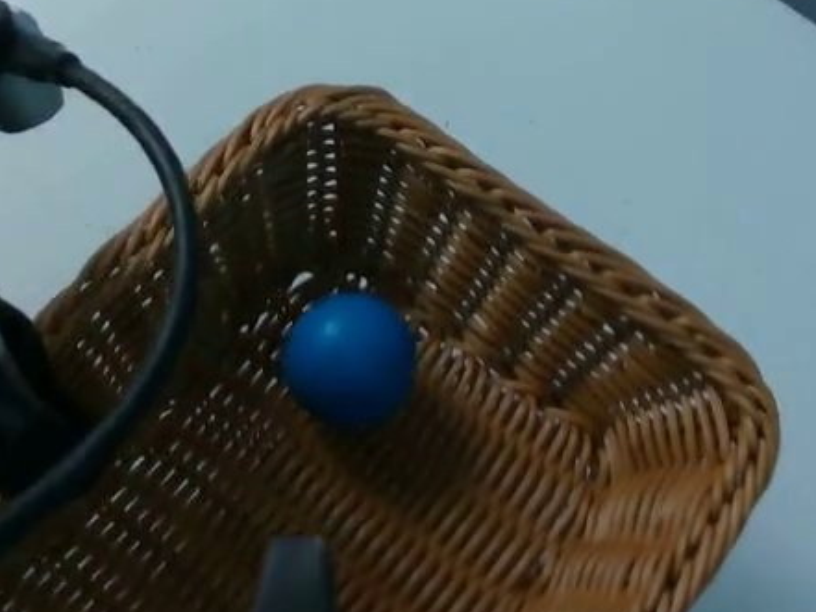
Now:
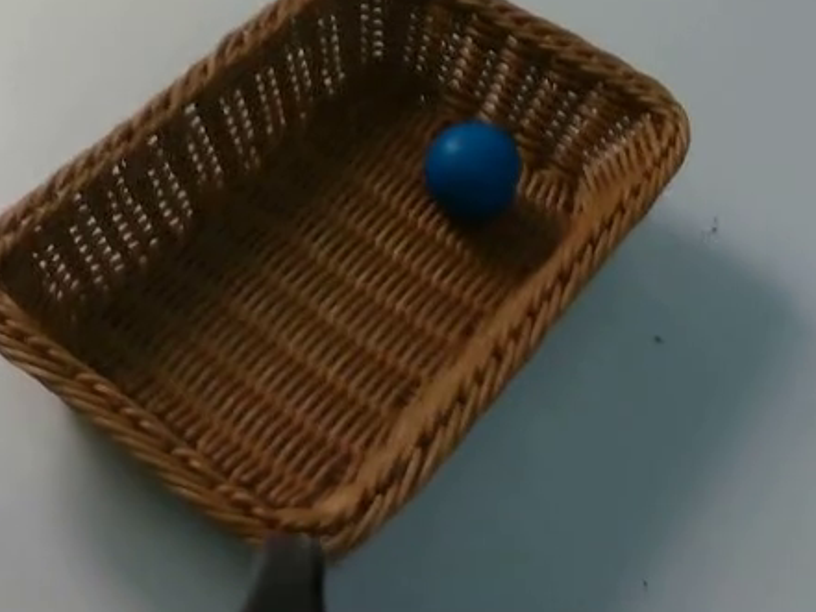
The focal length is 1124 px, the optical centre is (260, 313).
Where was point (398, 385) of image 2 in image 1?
out of view
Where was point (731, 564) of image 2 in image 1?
out of view
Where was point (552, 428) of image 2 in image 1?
out of view
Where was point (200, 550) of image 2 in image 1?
out of view
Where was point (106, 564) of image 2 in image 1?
out of view
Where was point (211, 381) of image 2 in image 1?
out of view
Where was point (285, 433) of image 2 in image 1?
out of view
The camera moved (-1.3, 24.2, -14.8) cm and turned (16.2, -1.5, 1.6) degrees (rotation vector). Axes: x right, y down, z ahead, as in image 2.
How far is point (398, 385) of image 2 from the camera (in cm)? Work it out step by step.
Same point in image 1: out of view, so can't triangulate
Depth ~ 49.4 cm
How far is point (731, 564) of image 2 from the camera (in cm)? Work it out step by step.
Same point in image 1: out of view, so can't triangulate
Depth ~ 45.5 cm
